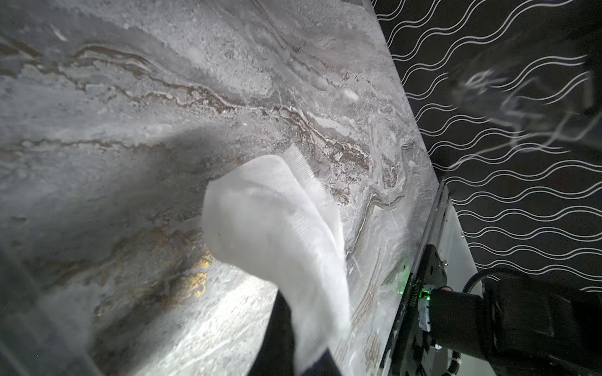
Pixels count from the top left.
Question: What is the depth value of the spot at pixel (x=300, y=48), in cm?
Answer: Estimated at 23 centimetres.

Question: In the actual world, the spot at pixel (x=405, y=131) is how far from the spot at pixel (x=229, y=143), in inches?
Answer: Around 13 inches.

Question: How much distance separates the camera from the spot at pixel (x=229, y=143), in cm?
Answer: 15 centimetres.

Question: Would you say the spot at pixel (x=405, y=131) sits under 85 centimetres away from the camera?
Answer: yes

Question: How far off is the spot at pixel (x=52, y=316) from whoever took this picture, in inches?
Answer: Around 3 inches.

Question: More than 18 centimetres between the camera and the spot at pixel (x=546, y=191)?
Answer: yes

